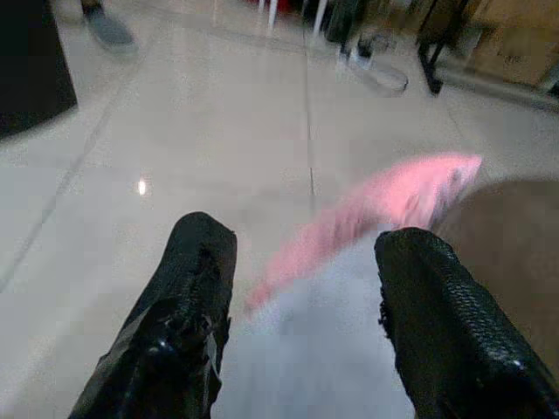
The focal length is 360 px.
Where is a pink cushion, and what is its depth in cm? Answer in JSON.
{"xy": [410, 194], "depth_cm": 42.3}
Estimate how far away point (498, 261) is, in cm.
33.3
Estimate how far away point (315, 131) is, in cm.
107.3
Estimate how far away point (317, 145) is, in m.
1.03
